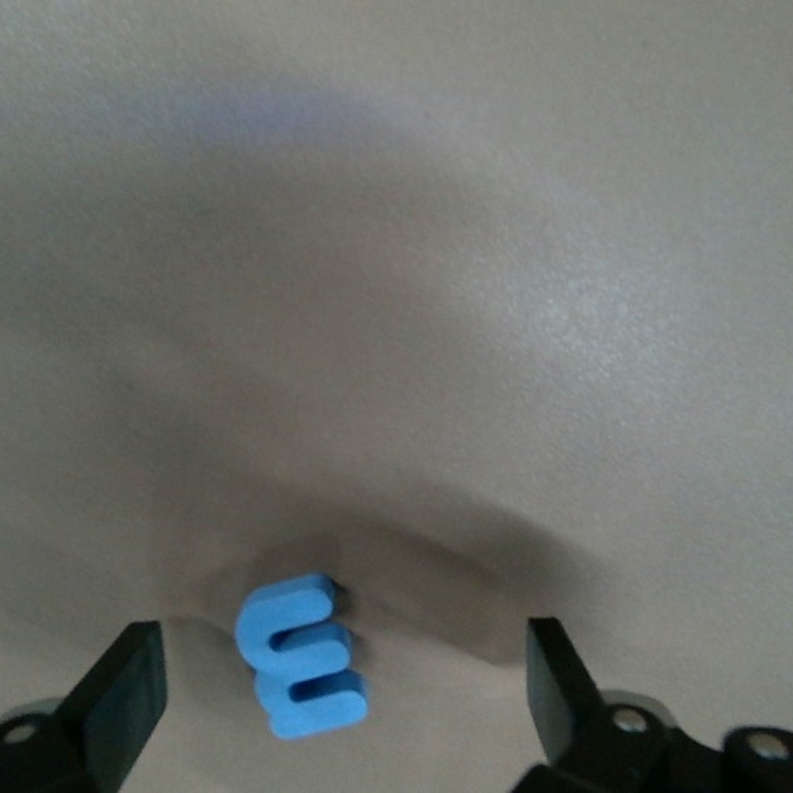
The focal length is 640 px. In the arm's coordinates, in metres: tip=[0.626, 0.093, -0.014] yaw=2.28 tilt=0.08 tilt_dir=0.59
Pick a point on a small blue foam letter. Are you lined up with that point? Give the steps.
Small blue foam letter: pixel (301, 658)
Spot straight below the gripper: (346, 631)
Gap right in the picture ≈ -0.009 m
Gap up in the picture ≈ 0.005 m (measured parallel to the ground, though from here the point appears below the landing spot)
Picture right, in the arm's axes = (cos(yaw), sin(yaw)) = (cos(2.28), sin(2.28)) = (-0.651, 0.759)
Picture up, in the arm's axes = (-sin(yaw), cos(yaw)) = (-0.759, -0.651)
Move = gap right × picture right + gap up × picture up = -0.009 × (-0.651, 0.759) + 0.005 × (-0.759, -0.651) = (0.002, -0.010) m
New position = tip + move = (0.626, 0.093) + (0.002, -0.010) = (0.628, 0.083) m
Distance to move = √(0.002² + (-0.010)²) = 0.010 m
Lined up (within 0.02 m)? 0.010 < 0.02, so yes
